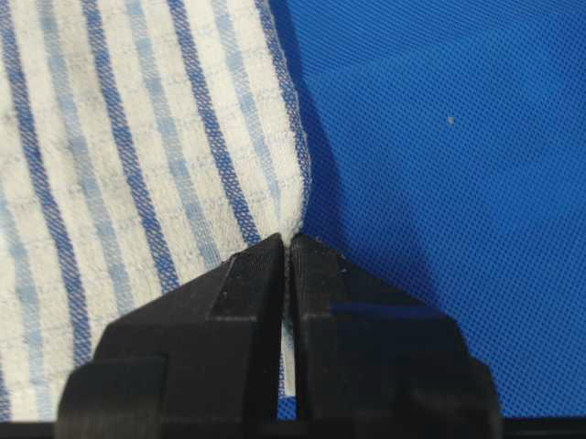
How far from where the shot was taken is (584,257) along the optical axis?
0.569 feet

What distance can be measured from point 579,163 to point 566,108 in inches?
0.69

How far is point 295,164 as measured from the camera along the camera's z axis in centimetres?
17.3

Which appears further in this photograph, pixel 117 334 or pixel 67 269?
pixel 67 269

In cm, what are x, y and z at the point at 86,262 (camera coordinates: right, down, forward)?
(-5.8, 1.0, 17.2)

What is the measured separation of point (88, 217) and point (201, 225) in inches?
1.32

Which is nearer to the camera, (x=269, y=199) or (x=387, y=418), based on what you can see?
(x=387, y=418)

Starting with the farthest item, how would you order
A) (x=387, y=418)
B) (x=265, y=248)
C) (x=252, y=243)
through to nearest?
(x=252, y=243) > (x=265, y=248) > (x=387, y=418)

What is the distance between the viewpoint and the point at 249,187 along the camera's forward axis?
0.576ft

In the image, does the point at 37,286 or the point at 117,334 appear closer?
the point at 117,334

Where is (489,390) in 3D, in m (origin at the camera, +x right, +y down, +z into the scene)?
(0.027, 0.022, 0.079)

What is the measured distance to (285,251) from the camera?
0.488 feet

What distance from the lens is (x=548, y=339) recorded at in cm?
17.0

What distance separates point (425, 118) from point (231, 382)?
0.127 metres

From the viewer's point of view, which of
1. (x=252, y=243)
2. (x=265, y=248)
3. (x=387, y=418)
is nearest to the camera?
(x=387, y=418)

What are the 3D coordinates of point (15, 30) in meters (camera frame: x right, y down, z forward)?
(-0.084, -0.060, 0.181)

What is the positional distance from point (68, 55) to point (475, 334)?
0.147 metres

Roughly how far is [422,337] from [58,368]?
120 millimetres

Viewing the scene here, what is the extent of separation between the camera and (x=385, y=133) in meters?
0.182

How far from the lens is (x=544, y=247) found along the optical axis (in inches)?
6.85

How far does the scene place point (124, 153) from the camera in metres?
0.178

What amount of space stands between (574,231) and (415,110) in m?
0.059

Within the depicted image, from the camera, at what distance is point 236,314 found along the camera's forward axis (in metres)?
0.096
